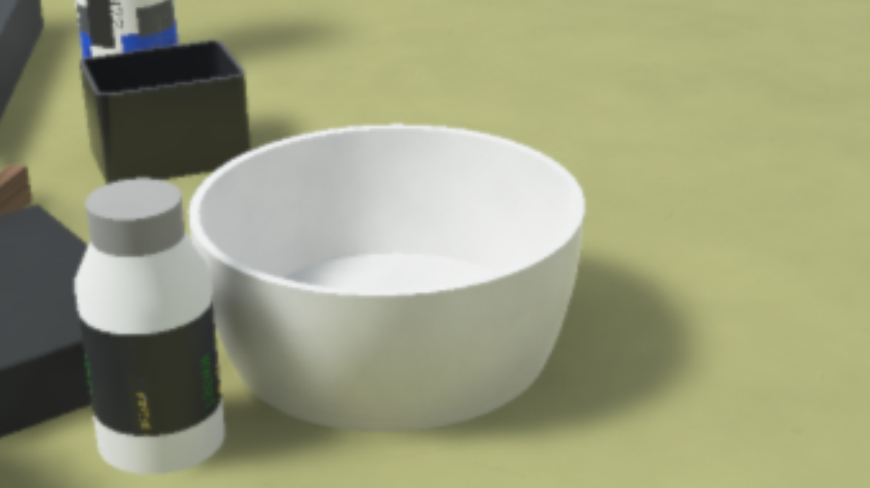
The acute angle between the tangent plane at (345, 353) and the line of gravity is 8°.
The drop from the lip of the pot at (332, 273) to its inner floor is 5 cm.
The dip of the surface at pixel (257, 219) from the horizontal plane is 81°.
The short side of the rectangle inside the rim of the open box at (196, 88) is 5 cm.
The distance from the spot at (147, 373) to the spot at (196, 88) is 24 cm.
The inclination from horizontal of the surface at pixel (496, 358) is 78°.
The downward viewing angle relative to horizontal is 27°.
